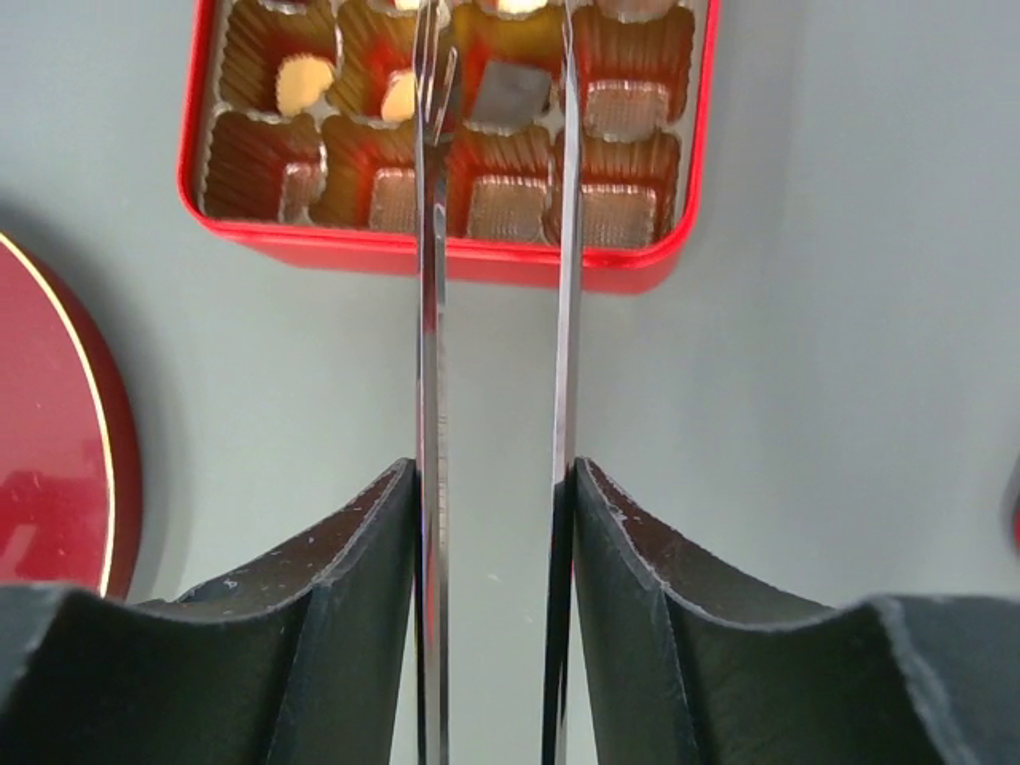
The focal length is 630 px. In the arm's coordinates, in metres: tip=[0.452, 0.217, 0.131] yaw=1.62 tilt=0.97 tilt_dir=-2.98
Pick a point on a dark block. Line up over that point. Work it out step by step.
Dark block: at (510, 94)
Spot straight below the gripper: (541, 460)
Error right in the picture ≈ -0.009 m
Error up in the picture ≈ 0.146 m
Picture right, in the arm's axes = (cos(yaw), sin(yaw)) = (cos(1.62), sin(1.62)) = (-0.049, 0.999)
Picture up, in the arm's axes = (-sin(yaw), cos(yaw)) = (-0.999, -0.049)
Move = error right × picture right + error up × picture up = -0.009 × (-0.049, 0.999) + 0.146 × (-0.999, -0.049) = (-0.145, -0.016) m
Goal = tip + move = (0.452, 0.217) + (-0.145, -0.016) = (0.307, 0.201) m
Length of the move = √((-0.145)² + (-0.016)²) = 0.146 m
Already lined up (within 0.02 m)? 0.146 ≥ 0.02, so no
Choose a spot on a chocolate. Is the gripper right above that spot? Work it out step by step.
Chocolate: at (625, 109)
Spot straight below the gripper: (541, 460)
Error right in the picture ≈ 0.036 m
Error up in the picture ≈ 0.142 m
Picture right, in the arm's axes = (cos(yaw), sin(yaw)) = (cos(1.62), sin(1.62)) = (-0.049, 0.999)
Picture up, in the arm's axes = (-sin(yaw), cos(yaw)) = (-0.999, -0.049)
Move = error right × picture right + error up × picture up = 0.036 × (-0.049, 0.999) + 0.142 × (-0.999, -0.049) = (-0.144, 0.029) m
Goal = tip + move = (0.452, 0.217) + (-0.144, 0.029) = (0.308, 0.246) m
Length of the move = √((-0.144)² + 0.029²) = 0.147 m
Lined up (within 0.02 m)? 0.147 ≥ 0.02, so no
